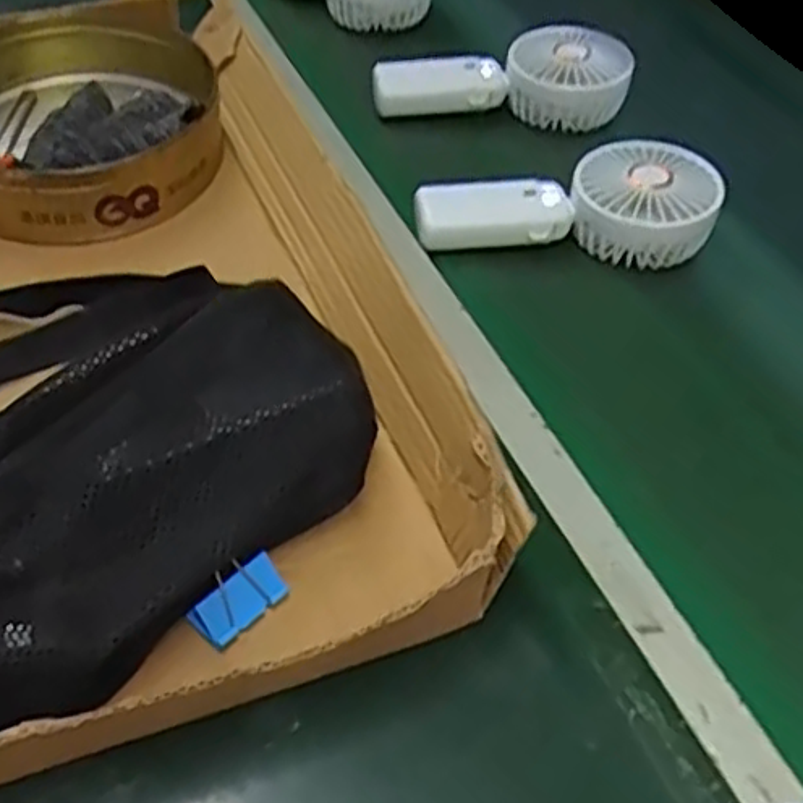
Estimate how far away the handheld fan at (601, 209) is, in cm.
58.0
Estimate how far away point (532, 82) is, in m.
0.657
